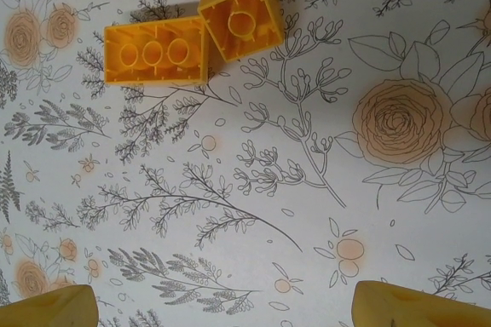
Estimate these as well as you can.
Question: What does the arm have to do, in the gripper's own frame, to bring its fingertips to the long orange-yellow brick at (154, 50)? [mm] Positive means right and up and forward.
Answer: [-36, 55, 121]

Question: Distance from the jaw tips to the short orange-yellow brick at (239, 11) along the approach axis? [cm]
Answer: 10.0

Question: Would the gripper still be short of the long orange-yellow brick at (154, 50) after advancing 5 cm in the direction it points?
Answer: Yes

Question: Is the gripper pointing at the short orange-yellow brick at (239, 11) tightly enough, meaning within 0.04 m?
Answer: No

